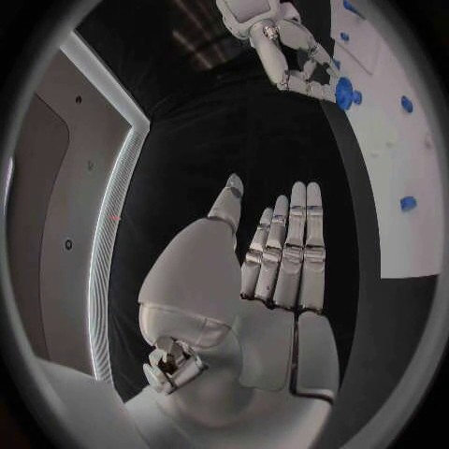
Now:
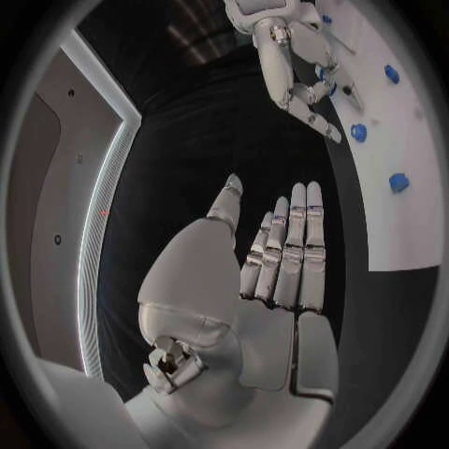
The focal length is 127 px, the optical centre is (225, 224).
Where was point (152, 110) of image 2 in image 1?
[160, 116]
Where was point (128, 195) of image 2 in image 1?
[139, 200]
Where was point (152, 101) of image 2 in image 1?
[160, 106]
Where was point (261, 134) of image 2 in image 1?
[271, 138]
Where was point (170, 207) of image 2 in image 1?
[182, 212]
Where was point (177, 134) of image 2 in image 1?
[186, 139]
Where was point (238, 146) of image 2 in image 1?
[248, 151]
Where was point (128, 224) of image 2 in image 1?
[139, 229]
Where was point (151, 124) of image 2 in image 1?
[159, 130]
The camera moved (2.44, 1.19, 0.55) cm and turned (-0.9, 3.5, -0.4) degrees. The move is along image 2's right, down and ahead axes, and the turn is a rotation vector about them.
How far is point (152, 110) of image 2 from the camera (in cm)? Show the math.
In image 1: (160, 116)
Lens distortion: too large to triangulate
Depth: about 126.0 cm
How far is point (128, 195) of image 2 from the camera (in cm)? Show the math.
In image 1: (139, 200)
Lens distortion: too large to triangulate
Depth: about 93.2 cm
